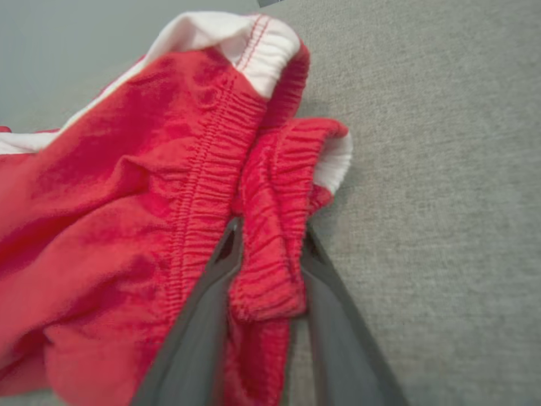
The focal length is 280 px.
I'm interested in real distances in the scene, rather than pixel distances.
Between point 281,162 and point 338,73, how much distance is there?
7.7cm

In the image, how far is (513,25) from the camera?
117mm

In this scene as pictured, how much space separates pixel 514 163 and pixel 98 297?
0.138 metres

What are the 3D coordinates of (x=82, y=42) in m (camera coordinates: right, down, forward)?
(-0.432, -0.371, 0.604)

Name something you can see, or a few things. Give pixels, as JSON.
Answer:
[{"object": "elastic waistband", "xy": [267, 271]}]

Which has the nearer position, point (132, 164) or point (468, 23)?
point (132, 164)

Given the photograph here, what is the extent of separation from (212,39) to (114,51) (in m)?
0.686

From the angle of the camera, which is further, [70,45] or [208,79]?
[70,45]

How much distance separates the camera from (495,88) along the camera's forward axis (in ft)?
0.336

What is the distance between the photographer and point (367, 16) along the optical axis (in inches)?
6.35

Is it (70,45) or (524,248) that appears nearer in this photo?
(524,248)

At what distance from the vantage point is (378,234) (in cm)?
8.9

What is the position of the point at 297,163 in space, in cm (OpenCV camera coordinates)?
(0.8, -1.2, 8.6)

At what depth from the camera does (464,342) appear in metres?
0.068

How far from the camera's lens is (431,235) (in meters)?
0.083

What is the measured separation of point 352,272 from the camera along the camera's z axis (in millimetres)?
85

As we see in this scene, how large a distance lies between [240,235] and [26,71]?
93.3 centimetres

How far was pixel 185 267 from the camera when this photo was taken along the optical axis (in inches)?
3.57
